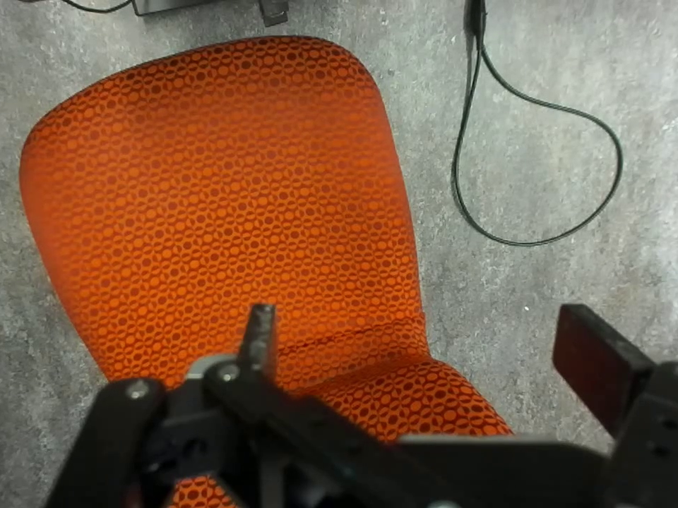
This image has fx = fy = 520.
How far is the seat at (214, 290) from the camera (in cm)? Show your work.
Physical size ≈ 49.2 cm
Edges: (83, 341), (410, 215)
Size in pixels = √((410 - 83)² + (341 - 215)²) = 350 px
Depth = focal length × physical size / size in pixels = 520 × 49.2 / 350 = 73.1 cm
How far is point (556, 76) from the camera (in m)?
1.187
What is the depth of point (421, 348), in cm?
74.7
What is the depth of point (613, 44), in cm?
118.1
